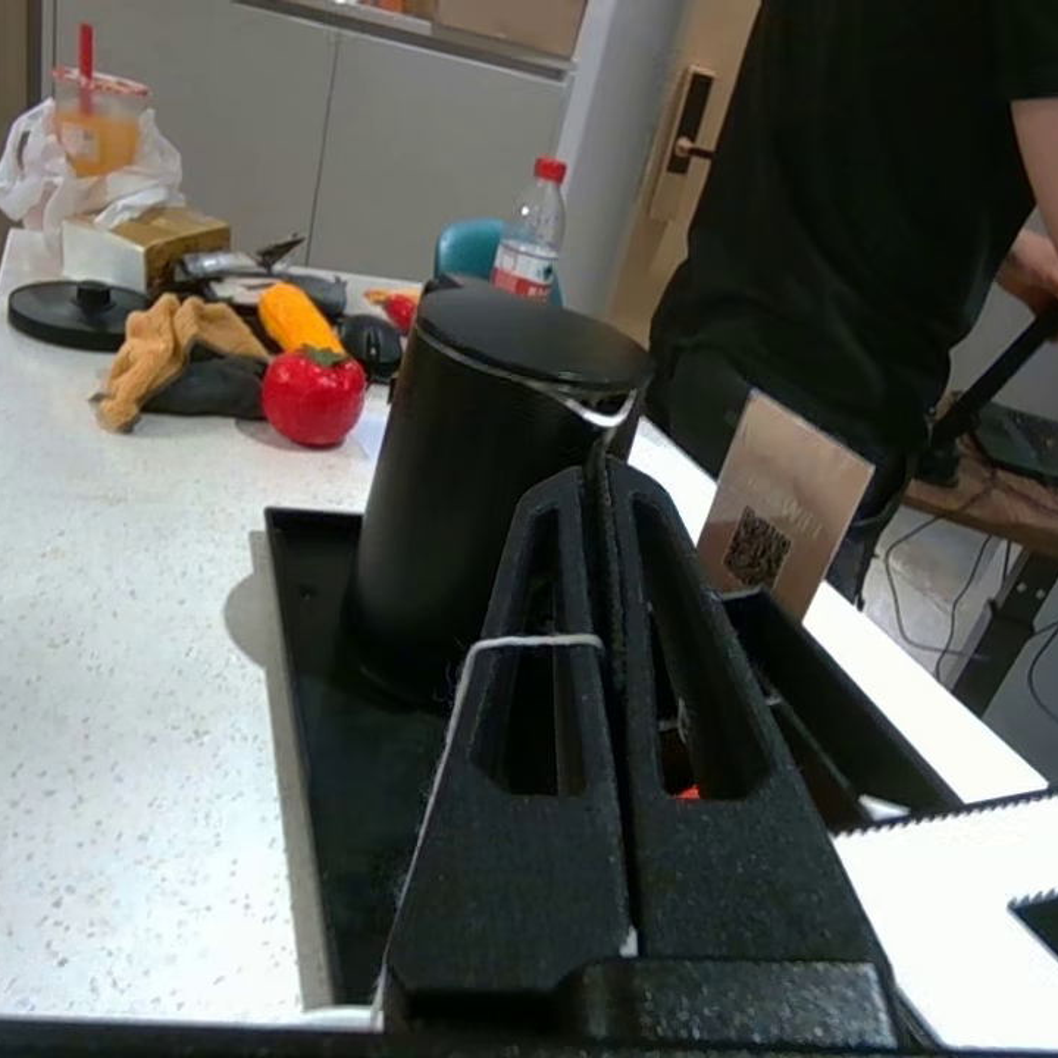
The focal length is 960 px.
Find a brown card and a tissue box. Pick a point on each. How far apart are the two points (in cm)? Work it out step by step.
Brown card: at (795, 479), depth ≈ 50.8 cm
Tissue box: at (122, 254), depth ≈ 86.5 cm
Offset in the image plane ≈ 55.6 cm
Depth offset = 86.5 − 50.8 = 35.7 cm
Distance = √(offset in the image plane² + depth offset²) = √(55.6² + 35.7²) = 66.1 cm
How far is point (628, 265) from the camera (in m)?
2.20
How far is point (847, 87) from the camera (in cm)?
83.4
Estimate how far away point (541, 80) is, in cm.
203.3
